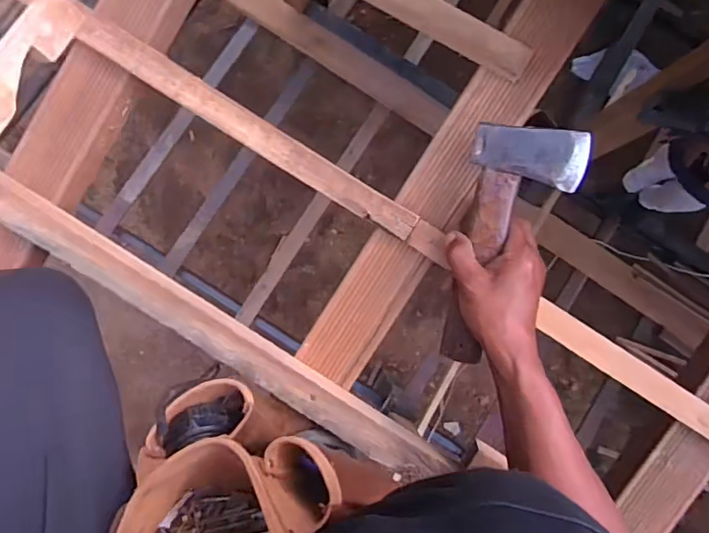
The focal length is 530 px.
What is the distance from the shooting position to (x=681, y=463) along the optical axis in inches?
22.07

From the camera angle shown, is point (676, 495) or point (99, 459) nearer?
point (99, 459)

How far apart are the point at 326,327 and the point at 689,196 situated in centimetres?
251.4

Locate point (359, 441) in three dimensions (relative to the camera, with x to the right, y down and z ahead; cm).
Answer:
(0.7, 18.0, 56.5)

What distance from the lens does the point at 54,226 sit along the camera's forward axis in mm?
553

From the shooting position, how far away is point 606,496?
432mm

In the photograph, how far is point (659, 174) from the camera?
241.7 centimetres

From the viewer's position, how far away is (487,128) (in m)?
0.44

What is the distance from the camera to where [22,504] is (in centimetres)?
40.7

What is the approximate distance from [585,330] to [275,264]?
2510 mm

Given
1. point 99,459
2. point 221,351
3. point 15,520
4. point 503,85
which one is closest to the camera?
point 15,520

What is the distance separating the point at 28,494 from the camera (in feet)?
1.34

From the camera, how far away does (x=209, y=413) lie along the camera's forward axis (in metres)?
0.51

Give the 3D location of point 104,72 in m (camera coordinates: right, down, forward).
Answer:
(-0.256, -0.201, 0.543)

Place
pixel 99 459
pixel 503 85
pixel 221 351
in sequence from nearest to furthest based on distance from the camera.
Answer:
pixel 99 459 → pixel 503 85 → pixel 221 351

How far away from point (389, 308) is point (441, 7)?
30.7 cm

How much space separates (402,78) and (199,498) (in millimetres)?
2620

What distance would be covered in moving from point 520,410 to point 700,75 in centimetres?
149.3

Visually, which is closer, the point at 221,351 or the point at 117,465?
the point at 117,465

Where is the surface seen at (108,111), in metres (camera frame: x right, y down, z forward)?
(-0.259, -0.165, 0.561)

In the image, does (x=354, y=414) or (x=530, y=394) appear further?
(x=354, y=414)

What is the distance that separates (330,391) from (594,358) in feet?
0.90

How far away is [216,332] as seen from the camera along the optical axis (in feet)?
1.83
